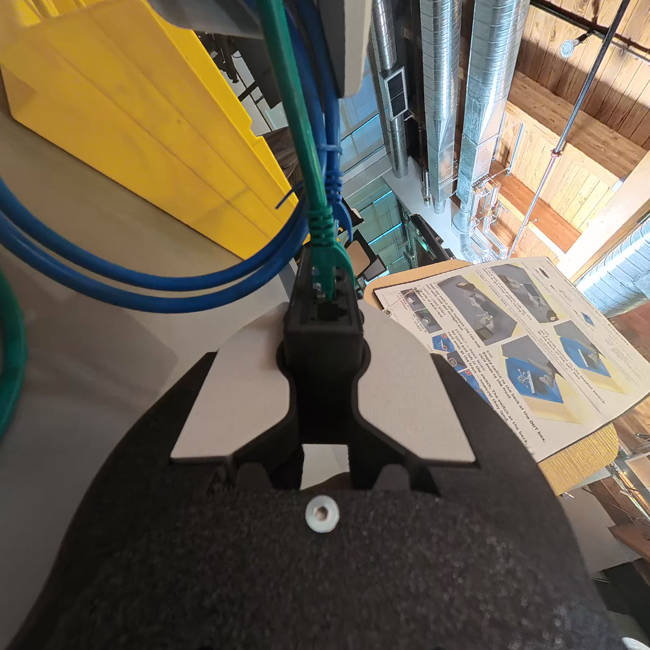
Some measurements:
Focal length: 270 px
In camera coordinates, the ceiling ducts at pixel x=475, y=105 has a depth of 10.0 feet.
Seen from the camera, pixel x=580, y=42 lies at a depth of 7.4 feet.
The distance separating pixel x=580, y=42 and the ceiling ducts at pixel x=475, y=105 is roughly 3.0 feet.
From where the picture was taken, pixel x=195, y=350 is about 0.6 feet away.
